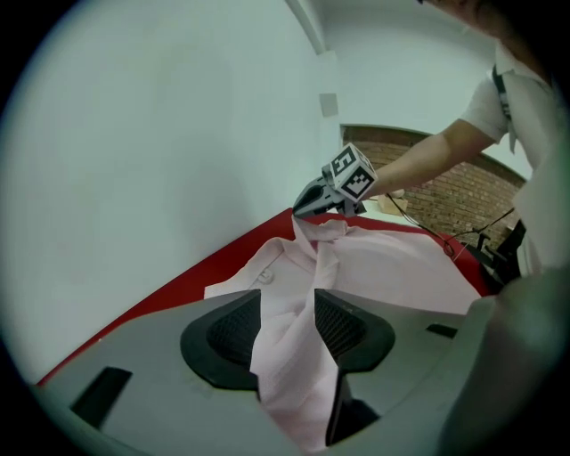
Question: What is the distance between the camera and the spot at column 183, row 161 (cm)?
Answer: 21.2 cm.

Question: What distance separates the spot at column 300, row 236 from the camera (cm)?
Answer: 30.7 cm.

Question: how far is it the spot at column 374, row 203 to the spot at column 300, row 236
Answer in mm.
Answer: 711 mm.

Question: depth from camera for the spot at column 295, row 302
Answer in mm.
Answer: 189 mm.

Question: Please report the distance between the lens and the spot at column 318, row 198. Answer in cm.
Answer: 29.4 cm.

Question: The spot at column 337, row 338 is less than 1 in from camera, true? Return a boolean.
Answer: False

